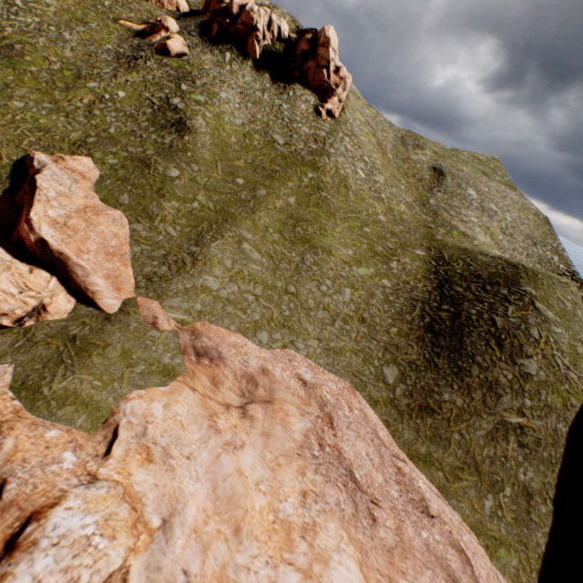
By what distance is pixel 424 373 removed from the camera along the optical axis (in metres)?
22.5

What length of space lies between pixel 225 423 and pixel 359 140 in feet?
143

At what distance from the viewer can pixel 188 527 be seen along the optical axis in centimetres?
1235

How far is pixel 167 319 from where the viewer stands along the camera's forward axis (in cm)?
1920

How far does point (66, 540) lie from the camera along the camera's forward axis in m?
10.3

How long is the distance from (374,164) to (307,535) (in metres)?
44.3

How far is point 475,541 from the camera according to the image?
17.5 metres

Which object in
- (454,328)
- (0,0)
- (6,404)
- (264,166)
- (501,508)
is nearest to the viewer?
(6,404)

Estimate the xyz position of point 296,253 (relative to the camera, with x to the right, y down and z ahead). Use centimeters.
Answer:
(46, -349, 2691)

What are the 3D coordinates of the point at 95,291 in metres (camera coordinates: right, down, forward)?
(-12.71, -0.03, 18.88)

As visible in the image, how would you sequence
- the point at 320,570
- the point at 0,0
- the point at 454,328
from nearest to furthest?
the point at 320,570 < the point at 454,328 < the point at 0,0

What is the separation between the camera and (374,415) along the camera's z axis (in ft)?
66.3

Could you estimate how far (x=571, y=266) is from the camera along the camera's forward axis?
158 ft

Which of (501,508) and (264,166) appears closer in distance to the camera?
(501,508)

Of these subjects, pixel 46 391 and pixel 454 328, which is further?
pixel 454 328

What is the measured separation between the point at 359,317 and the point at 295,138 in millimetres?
26458

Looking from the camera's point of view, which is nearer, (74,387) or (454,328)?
(74,387)

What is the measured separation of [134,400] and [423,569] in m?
16.8

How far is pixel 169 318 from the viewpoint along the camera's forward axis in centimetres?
1938

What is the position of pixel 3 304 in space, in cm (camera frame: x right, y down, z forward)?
(-1680, 77, 1698)

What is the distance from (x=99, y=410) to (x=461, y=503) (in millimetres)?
22229

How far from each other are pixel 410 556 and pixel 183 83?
161 feet

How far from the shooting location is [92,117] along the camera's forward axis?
101 ft
